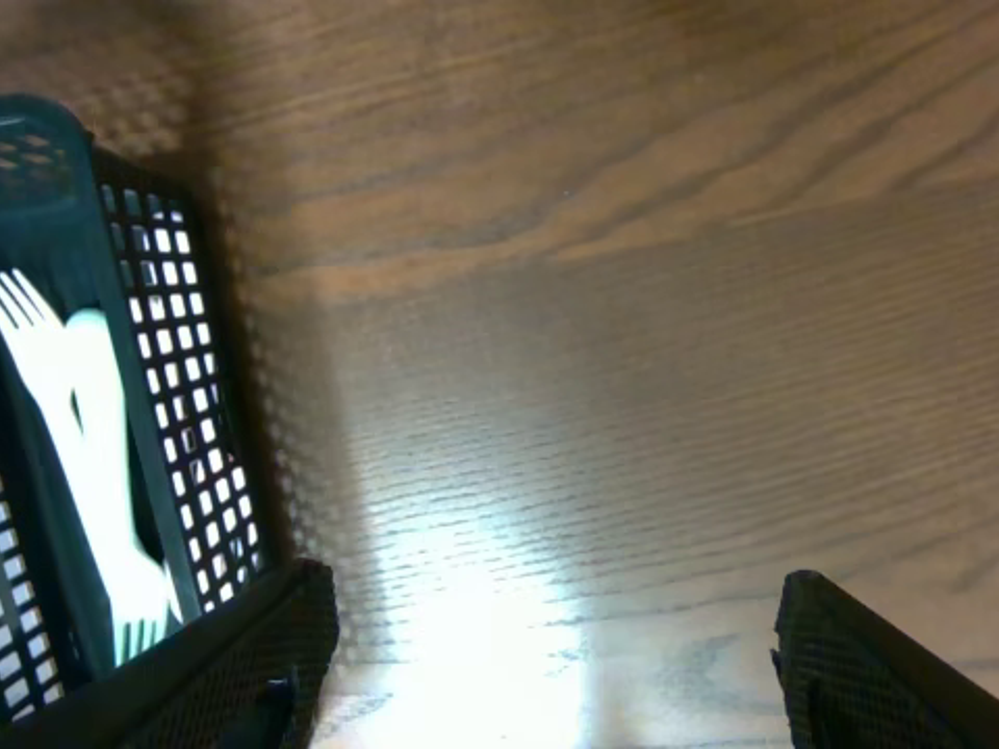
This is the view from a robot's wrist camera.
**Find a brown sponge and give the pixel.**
no brown sponge visible

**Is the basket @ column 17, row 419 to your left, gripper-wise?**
yes

